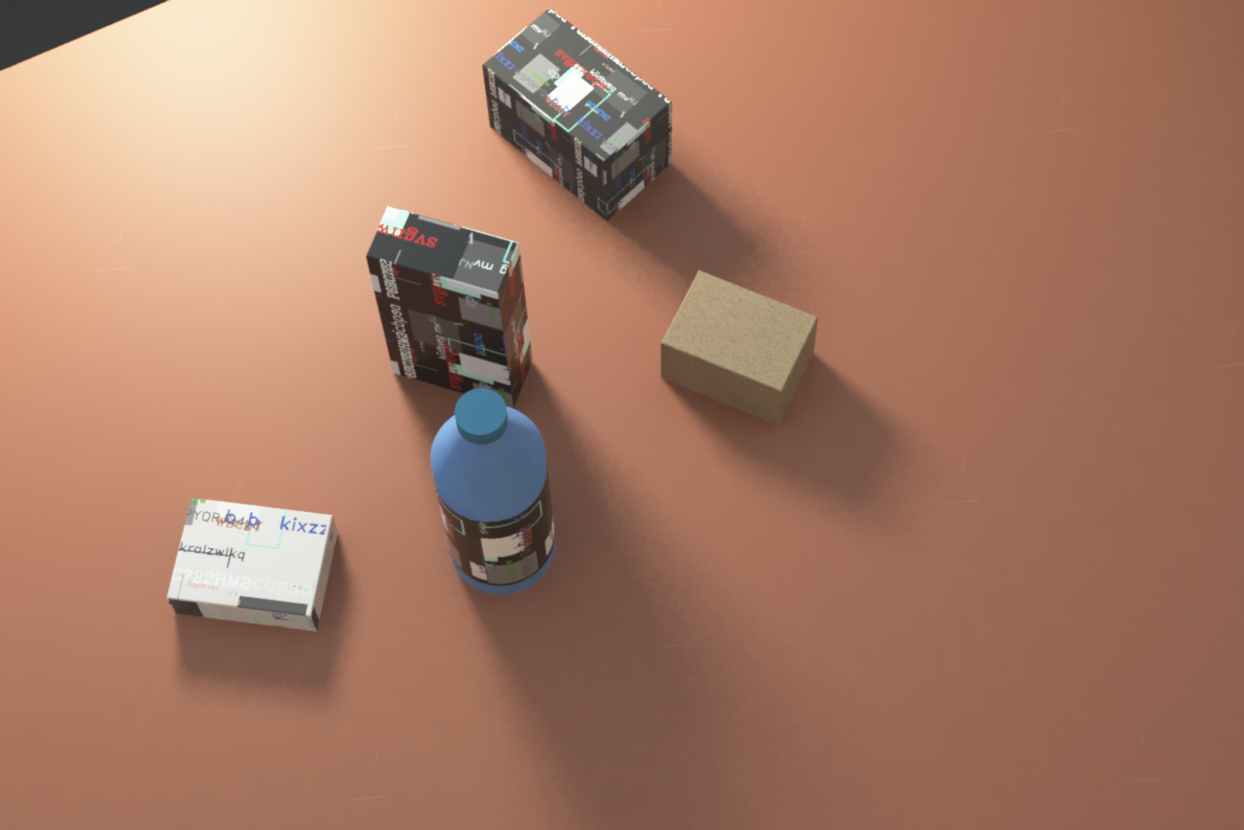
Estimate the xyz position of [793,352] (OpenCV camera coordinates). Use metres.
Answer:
(0.112, -0.041, 1.473)

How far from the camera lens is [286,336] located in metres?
1.543

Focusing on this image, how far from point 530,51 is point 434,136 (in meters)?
0.107

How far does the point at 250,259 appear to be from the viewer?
5.153 ft

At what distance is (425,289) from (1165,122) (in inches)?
22.26

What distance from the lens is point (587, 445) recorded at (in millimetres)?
1502

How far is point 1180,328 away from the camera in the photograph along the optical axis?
1534 mm

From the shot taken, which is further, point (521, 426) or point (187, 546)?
point (187, 546)

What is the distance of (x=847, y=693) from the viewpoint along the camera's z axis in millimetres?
1422

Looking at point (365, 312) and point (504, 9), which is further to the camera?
point (504, 9)

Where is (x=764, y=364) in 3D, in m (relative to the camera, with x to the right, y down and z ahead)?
(0.093, -0.033, 1.470)

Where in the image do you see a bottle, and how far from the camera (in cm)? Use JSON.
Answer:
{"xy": [494, 494], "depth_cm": 132.8}

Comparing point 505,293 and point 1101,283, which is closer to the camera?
point 505,293

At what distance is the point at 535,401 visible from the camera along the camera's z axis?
4.978 ft

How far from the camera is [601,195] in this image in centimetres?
155.4

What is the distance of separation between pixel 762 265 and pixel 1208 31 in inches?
15.06

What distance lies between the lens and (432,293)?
1403mm

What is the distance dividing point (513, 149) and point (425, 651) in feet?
1.256
